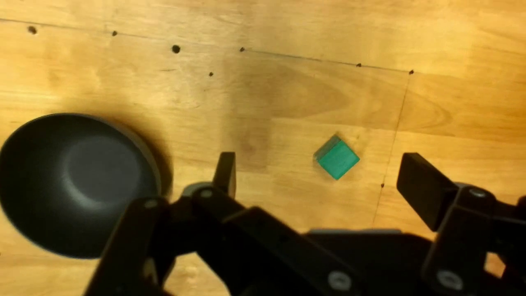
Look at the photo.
Across, is the small green block bigger than 1 inch?
yes
i need the depth for the small green block
(in inches)
Approximately 13.7 inches.
How far is it from the round black bowl @ (102, 168) over to the small green block @ (337, 159)? (in inches)
~11.3 inches
Please tell me the depth of the round black bowl as seen from the camera. (in inches)
I'd estimate 14.8 inches.
